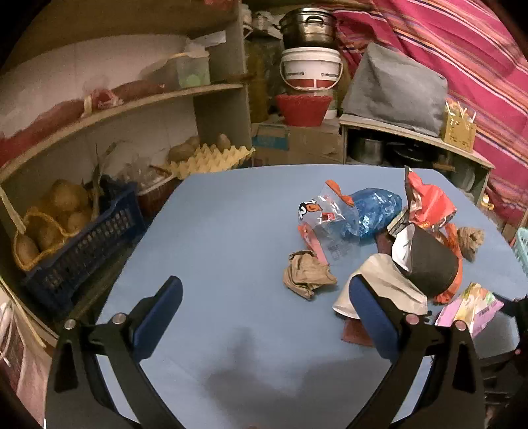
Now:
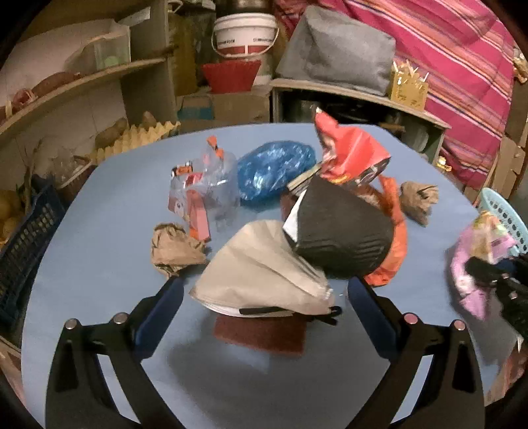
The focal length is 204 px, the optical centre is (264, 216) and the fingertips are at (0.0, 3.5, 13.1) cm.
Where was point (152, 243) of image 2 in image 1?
[294, 265]
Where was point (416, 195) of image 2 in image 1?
[469, 238]
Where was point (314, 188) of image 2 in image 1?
[417, 234]
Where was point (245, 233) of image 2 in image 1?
[371, 262]
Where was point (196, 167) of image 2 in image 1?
[323, 206]
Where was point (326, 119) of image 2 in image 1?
[415, 178]
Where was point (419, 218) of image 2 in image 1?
[469, 256]
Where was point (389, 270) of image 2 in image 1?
[451, 292]
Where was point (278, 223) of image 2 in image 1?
[387, 256]
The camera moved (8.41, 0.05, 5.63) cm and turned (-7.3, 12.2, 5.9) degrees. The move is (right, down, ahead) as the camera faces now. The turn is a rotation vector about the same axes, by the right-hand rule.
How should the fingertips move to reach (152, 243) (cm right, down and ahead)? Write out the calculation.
Same point in image 1: (294, 265)
Lens distortion: too large to triangulate
Depth ≈ 15.3 cm
Right of the camera ≈ -9.4 cm
Down from the camera ≈ 2.2 cm
Offset = (right, down, depth) - fingertips = (-9.4, 2.2, 15.3) - (0.0, 3.5, 13.1) = (-9.4, -1.3, 2.2) cm
Is that point where the fingertips would close? no
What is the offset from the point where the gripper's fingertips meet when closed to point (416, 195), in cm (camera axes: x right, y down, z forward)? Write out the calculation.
Same point in image 1: (469, 238)
Lens distortion: too large to triangulate
Depth ≈ 19.7 cm
Right of the camera ≈ 18.6 cm
Down from the camera ≈ -2.6 cm
Offset = (right, down, depth) - fingertips = (18.6, -2.6, 19.7) - (0.0, 3.5, 13.1) = (18.6, -6.1, 6.6) cm
Is that point where the fingertips would close? no
